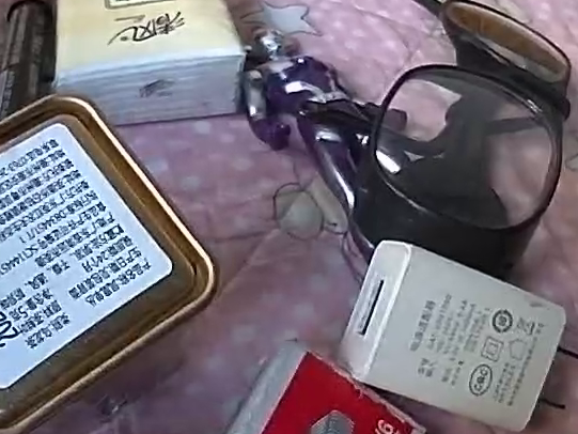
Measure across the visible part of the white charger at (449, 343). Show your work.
Actual size: about 3.1 cm
Edges: (426, 404), (477, 270)
Size in pixels = sqrt((477 - 426)^2 + (404 - 270)^2) = 143 px
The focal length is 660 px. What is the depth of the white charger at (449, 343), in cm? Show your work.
Distance = focal length * actual size / size in pixels = 660 * 3.1 / 143 = 14.3 cm
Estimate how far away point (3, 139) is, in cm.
10.3
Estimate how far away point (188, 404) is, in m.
0.145
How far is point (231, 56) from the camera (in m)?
0.176
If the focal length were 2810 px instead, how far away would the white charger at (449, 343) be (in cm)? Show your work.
Distance = focal length * actual size / size in pixels = 2810 * 3.1 / 143 = 60.9 cm
